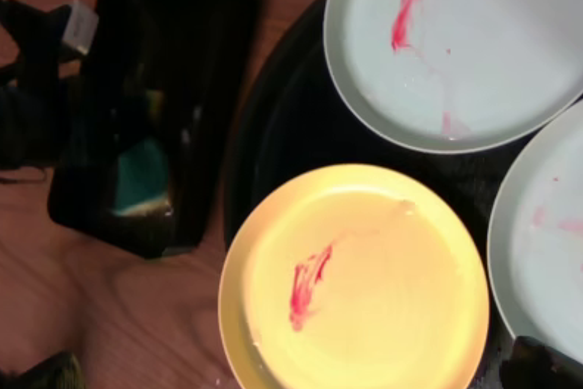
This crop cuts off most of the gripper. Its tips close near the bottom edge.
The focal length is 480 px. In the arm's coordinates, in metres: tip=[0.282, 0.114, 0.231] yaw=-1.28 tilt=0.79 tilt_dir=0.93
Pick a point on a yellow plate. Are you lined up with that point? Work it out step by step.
Yellow plate: at (355, 291)
Going straight down, the gripper lands at: (478, 325)
Error right in the image ≈ -0.080 m
Error up in the image ≈ 0.021 m
Image right, in the arm's axes = (cos(yaw), sin(yaw)) = (cos(-1.28), sin(-1.28)) = (0.287, -0.958)
Image up, in the arm's axes = (-sin(yaw), cos(yaw)) = (0.958, 0.287)
Move = error right × image right + error up × image up = -0.080 × (0.287, -0.958) + 0.021 × (0.958, 0.287) = (-0.003, 0.083) m
New position = tip + move = (0.282, 0.114) + (-0.003, 0.083) = (0.279, 0.197) m
Length of the move = √((-0.003)² + 0.083²) = 0.083 m
Lined up (within 0.02 m)? 0.083 ≥ 0.02, so no
